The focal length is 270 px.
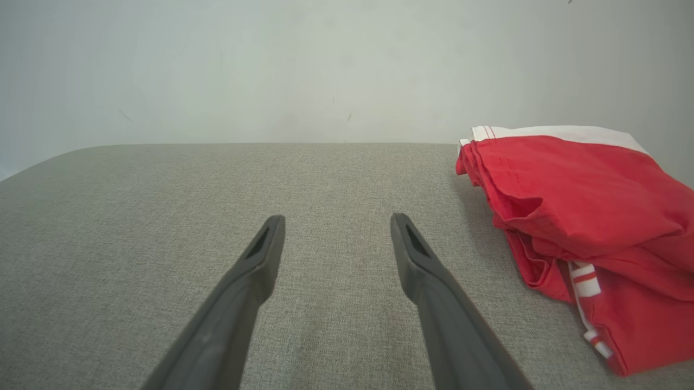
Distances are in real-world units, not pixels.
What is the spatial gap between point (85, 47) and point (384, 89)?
651 mm

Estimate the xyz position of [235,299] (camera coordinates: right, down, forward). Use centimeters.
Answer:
(-2.9, 2.8, 6.9)

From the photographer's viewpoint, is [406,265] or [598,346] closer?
[406,265]

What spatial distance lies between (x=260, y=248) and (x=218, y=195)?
22.6cm

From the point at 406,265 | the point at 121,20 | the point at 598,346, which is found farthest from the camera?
the point at 121,20

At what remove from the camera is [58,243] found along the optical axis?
0.238 m

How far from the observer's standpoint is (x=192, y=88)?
56.4 centimetres

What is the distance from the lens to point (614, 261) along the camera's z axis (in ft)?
0.491

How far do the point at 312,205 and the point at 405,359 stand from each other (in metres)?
0.155

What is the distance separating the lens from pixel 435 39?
0.464 meters

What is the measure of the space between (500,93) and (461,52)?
0.108m

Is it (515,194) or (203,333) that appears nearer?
(203,333)

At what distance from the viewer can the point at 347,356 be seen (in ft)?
0.506

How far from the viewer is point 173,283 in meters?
0.198

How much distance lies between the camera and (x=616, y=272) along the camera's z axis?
0.152 meters

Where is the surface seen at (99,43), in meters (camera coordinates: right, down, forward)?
(-0.527, -0.321, 0.540)

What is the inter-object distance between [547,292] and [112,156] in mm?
573

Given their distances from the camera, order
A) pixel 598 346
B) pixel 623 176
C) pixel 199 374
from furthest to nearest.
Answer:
1. pixel 623 176
2. pixel 598 346
3. pixel 199 374

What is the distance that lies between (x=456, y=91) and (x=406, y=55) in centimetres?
11.6

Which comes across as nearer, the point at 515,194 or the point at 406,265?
the point at 406,265

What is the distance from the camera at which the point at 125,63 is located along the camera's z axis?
55.5 cm

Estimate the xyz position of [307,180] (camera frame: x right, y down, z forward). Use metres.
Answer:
(-0.046, -0.016, 0.307)

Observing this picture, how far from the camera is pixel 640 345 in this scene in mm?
134
